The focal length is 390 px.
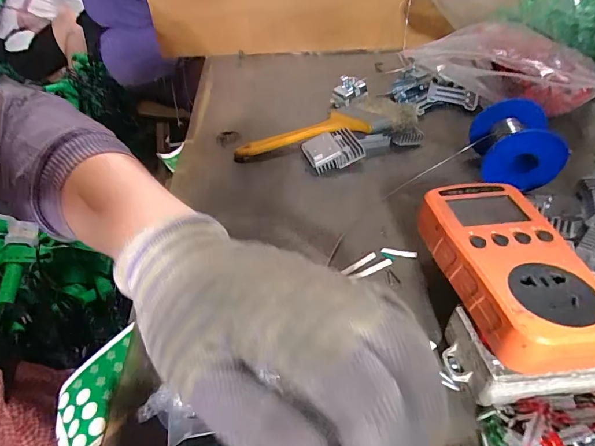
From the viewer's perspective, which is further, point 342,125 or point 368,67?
point 368,67

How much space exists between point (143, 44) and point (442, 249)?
1001mm

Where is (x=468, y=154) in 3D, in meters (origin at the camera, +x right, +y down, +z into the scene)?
(0.176, -0.072, 0.419)

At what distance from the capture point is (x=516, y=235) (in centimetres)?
24.8

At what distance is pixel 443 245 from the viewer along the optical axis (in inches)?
10.22

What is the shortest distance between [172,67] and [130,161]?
0.876 meters

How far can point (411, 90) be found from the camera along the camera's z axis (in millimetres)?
537

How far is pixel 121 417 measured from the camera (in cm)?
22.2

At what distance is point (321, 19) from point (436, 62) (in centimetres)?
24.6

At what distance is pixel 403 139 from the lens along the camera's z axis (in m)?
0.429

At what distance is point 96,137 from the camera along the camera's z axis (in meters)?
0.252

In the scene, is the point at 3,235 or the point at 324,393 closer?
the point at 324,393

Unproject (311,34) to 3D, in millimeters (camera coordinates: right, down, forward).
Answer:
(21, -315, 648)

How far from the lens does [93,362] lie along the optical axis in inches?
9.97

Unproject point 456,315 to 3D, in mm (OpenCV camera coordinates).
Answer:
(99, 58, 251)

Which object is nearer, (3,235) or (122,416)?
(122,416)

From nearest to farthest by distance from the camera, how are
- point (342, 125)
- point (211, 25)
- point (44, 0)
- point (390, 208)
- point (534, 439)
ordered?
point (534, 439)
point (390, 208)
point (342, 125)
point (211, 25)
point (44, 0)

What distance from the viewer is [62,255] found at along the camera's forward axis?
867mm

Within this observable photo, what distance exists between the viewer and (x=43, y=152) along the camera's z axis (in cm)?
24.0

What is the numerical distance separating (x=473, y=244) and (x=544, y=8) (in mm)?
448

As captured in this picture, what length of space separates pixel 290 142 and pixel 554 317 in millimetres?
296

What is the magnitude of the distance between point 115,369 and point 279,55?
21.25 inches

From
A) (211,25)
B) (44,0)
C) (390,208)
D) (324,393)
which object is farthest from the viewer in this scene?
(44,0)
